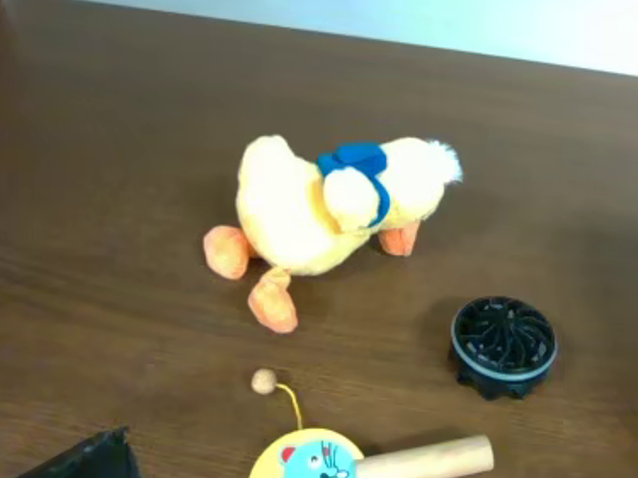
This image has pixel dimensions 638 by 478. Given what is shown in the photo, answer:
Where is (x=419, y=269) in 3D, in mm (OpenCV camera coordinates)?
(61, 18, 328)

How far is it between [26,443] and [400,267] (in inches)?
7.98

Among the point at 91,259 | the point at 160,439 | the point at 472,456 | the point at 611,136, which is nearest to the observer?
the point at 472,456

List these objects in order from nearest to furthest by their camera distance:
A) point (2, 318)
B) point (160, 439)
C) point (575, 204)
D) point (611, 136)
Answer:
point (160, 439), point (2, 318), point (575, 204), point (611, 136)

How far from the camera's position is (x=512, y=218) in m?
0.363

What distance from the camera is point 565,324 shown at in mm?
291

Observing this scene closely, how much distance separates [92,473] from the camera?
8.7 centimetres

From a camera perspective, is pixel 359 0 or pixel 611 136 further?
pixel 359 0

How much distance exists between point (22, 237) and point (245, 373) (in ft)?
0.577

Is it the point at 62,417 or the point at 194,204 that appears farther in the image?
the point at 194,204

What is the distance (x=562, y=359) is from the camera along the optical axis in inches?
10.73

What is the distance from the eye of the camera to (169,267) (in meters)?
0.335

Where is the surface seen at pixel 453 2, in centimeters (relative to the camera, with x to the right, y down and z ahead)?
(13.6, -23.8, 55.1)

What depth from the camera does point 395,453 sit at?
22.8 centimetres

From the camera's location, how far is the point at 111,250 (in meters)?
0.348

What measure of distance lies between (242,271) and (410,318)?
10.1cm

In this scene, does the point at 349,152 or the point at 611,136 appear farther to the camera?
the point at 611,136

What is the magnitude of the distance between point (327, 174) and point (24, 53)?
0.413m

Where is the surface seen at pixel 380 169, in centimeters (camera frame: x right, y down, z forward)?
(3.3, -3.6, 28.7)

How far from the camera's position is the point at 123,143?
43.9 cm

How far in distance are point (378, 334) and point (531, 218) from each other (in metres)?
0.148

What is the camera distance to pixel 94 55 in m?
0.560

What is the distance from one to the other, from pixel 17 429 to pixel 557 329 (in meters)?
0.266
